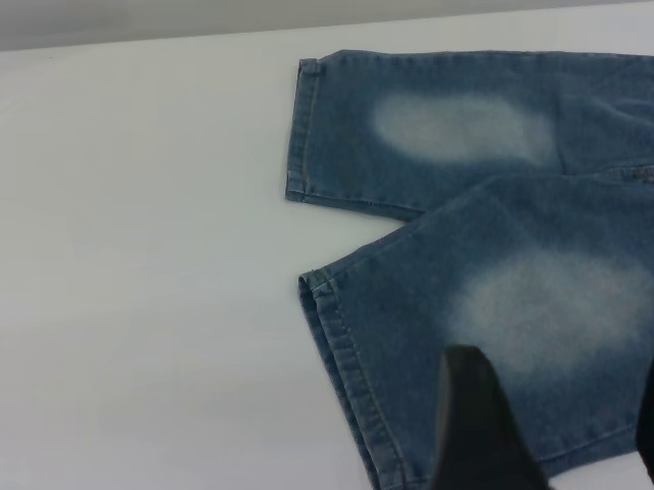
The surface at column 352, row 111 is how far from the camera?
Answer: 62.7 centimetres
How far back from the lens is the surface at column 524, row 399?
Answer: 44.7 centimetres
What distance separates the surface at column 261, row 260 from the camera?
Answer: 52.5 centimetres
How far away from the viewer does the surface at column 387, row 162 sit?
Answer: 58.8 centimetres
